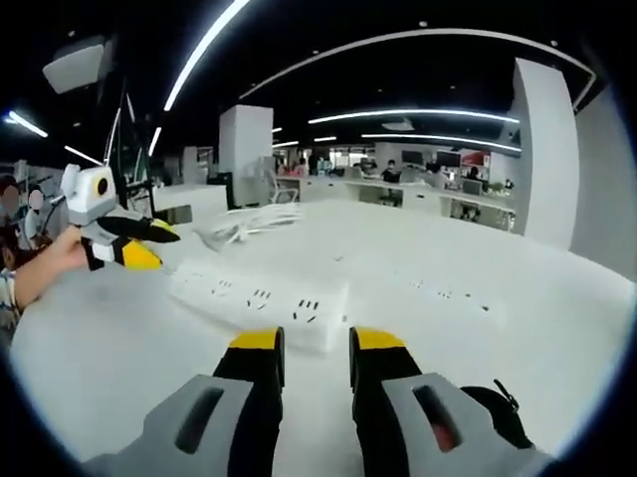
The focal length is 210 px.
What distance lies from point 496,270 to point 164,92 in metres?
4.766

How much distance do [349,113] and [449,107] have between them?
218.8 centimetres

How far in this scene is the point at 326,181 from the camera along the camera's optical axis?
8.884 feet

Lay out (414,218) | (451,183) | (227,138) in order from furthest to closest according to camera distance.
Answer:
(227,138) > (451,183) > (414,218)

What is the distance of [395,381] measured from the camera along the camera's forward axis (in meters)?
0.058

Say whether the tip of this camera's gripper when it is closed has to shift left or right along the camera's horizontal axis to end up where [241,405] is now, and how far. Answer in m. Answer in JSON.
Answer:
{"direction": "left", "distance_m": 0.035}

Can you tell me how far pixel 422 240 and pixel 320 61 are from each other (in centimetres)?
342.8

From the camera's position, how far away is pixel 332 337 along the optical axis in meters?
0.173

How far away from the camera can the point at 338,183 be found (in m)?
2.609

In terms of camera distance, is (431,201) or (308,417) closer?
(308,417)

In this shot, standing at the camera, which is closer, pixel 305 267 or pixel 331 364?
pixel 331 364

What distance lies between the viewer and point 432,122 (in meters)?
3.637

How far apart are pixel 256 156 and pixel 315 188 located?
2.302 metres

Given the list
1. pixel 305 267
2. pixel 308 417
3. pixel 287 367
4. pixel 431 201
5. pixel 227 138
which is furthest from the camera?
pixel 227 138

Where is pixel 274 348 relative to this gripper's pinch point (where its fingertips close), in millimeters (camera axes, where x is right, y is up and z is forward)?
(-30, 7, -45)

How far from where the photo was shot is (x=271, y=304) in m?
0.185

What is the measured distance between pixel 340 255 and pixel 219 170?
5067mm

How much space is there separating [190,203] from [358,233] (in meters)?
1.816

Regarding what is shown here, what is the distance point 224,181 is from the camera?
4.166 m

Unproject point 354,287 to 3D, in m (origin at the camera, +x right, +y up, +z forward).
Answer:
(0.048, -0.062, 0.256)

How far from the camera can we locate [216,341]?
0.516 ft

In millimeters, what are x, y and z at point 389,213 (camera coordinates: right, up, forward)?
(273, 93, 750)

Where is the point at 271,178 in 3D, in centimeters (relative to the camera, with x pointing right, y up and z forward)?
(-74.2, 98.8, 333.1)

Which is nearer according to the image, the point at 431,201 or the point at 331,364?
the point at 331,364

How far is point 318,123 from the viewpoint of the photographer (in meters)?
4.525

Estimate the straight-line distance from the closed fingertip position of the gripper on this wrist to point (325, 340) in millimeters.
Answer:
53

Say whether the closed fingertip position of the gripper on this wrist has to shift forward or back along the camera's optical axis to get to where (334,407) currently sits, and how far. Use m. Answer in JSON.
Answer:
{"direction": "back", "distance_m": 0.023}
